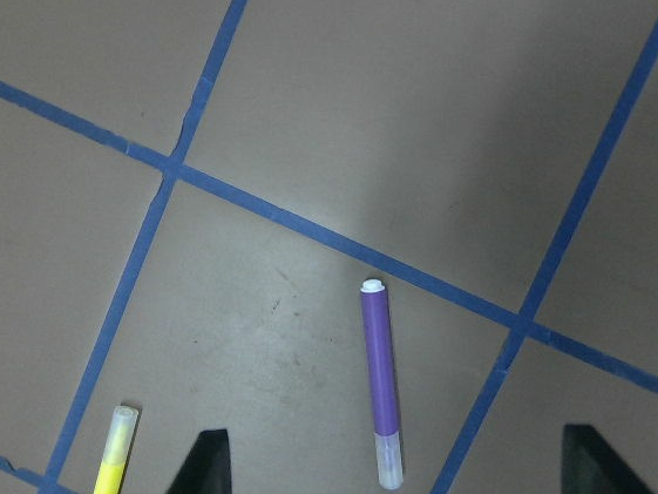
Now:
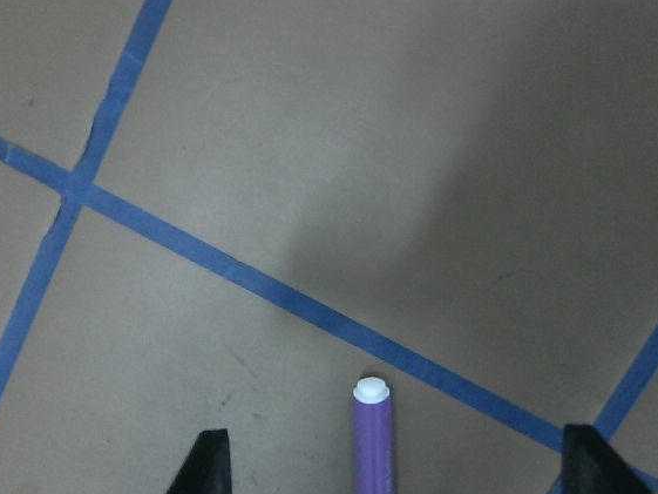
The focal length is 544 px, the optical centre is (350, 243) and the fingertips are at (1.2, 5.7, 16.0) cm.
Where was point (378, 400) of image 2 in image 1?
[376, 290]
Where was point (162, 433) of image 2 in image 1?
[233, 332]
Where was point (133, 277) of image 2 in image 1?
[211, 224]
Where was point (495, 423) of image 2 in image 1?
[457, 306]
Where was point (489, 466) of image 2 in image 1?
[456, 337]
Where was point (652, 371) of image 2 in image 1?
[558, 262]
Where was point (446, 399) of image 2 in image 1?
[422, 292]
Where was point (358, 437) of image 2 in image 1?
[365, 319]
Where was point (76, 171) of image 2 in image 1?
[172, 156]
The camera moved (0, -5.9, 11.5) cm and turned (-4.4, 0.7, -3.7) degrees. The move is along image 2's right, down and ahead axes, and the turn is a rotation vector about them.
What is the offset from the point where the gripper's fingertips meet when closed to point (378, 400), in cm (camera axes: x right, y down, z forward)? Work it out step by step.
Match in image 1: (376, 290)
Lens distortion: small
Corrected for the turn = (376, 290) rotated by (4.4, -0.7, 3.7) degrees = (368, 249)
Shift in y = 249 - 400 = -151 px
Pixels from centre = 249 - 243 = 6 px
Depth = (focal length * move down - pixels from centre * move ahead) / shift = (544 * (-5.9) - 6 * 11.5) / (-151) = (-3209.6 - 69) / (-151) = -3278.6 / (-151) = 21.7 cm
Right of the camera = (x - centre x) * depth / focal length = (378 - 350) * 21.7 / 544 = 1.1 cm
Down from the camera = (y - centre y) * depth / focal length = (400 - 243) * 21.7 / 544 = 6.3 cm
Offset = (right, down, depth) - fingertips = (1.1, 6.3, 21.7) - (1.2, 5.7, 16.0) = (-0.1, 0.6, 5.7) cm
If I closed now, would that point be between the fingertips? no
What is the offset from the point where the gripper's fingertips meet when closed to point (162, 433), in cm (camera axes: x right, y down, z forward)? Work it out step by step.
Match in image 1: (233, 332)
Lens distortion: small
Corrected for the turn = (233, 332) rotated by (4.4, -0.7, 3.7) degrees = (223, 282)
Shift in y = 282 - 433 = -151 px
Pixels from centre = 282 - 243 = 39 px
Depth = (focal length * move down - pixels from centre * move ahead) / shift = (544 * (-5.9) - 39 * 11.5) / (-151) = (-3209.6 - 448.5) / (-151) = -3658.1 / (-151) = 24.2 cm
Right of the camera = (x - centre x) * depth / focal length = (162 - 350) * 24.2 / 544 = -8.4 cm
Down from the camera = (y - centre y) * depth / focal length = (433 - 243) * 24.2 / 544 = 8.5 cm
Offset = (right, down, depth) - fingertips = (-8.4, 8.5, 24.2) - (1.2, 5.7, 16.0) = (-9.6, 2.8, 8.2) cm
If I closed now, would that point be between the fingertips? no
